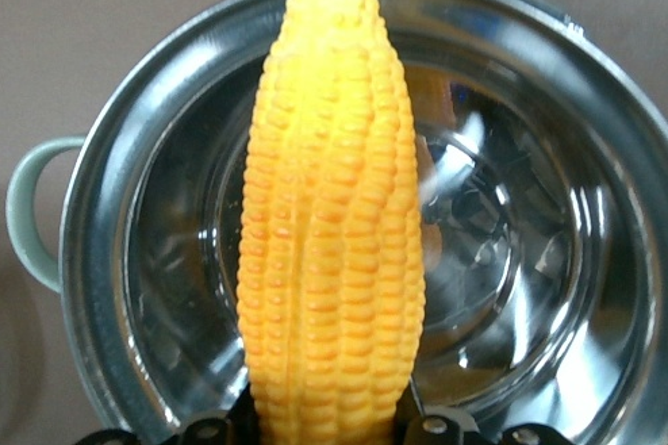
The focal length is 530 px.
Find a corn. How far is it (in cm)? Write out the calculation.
Pixel: (327, 272)
Endpoints: (241, 221), (421, 221)
Size in pixels = 421 - 241 = 180 px
Physical size ≈ 4.5 cm
Depth = focal length * physical size / size in pixels = 530 * 4.5 / 180 = 13.2 cm
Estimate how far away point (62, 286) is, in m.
0.178
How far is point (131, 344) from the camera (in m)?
0.186
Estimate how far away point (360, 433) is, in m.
0.127
